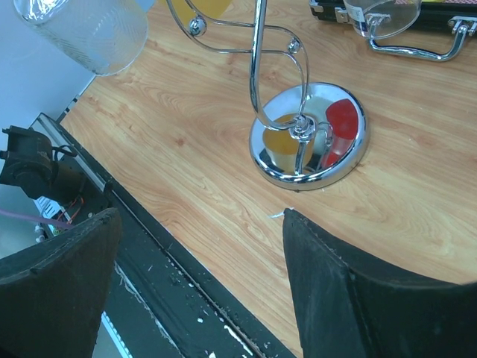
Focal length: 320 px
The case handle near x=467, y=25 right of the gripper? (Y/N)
Y
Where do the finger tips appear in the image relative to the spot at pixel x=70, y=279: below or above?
above
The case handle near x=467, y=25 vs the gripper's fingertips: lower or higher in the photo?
higher
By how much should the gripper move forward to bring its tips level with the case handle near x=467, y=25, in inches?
10.1 in
